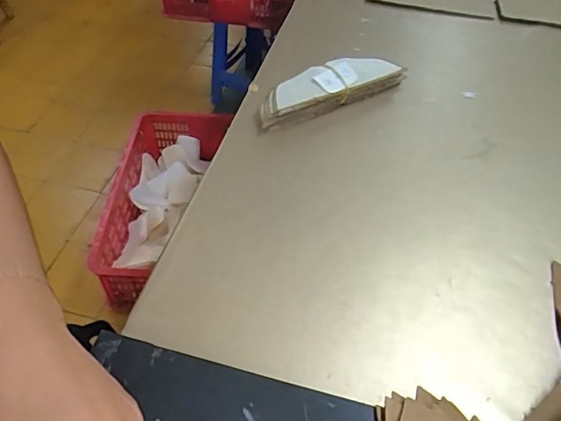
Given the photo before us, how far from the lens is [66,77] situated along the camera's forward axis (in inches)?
73.34

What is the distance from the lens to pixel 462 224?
435 mm

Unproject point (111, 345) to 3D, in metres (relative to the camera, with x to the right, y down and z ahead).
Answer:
(-0.119, 0.095, 0.315)

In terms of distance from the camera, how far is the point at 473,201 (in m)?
0.454

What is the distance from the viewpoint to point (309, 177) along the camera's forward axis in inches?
18.60

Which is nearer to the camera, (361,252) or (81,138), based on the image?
(361,252)

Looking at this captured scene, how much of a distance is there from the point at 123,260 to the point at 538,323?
999 mm

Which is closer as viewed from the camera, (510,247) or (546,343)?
(546,343)

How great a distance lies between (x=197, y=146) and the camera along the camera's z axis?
4.683ft

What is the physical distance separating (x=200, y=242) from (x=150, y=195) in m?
0.968

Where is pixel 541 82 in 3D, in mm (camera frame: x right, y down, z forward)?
(352, -174, 623)

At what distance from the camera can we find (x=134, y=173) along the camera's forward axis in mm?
1313

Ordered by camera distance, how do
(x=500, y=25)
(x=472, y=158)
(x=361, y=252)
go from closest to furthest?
(x=361, y=252) → (x=472, y=158) → (x=500, y=25)

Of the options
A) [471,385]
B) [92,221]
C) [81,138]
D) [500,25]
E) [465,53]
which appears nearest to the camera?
[471,385]

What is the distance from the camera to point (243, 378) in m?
0.307

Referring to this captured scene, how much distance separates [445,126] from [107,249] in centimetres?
85.3

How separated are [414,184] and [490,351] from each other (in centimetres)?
17.9

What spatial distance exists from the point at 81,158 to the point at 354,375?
1400mm

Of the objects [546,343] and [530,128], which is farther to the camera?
[530,128]

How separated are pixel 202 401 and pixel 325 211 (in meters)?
0.215

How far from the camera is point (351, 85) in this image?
53.3cm

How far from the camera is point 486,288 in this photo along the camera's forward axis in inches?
15.35

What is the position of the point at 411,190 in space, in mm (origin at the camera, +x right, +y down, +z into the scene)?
(134, -21, 466)
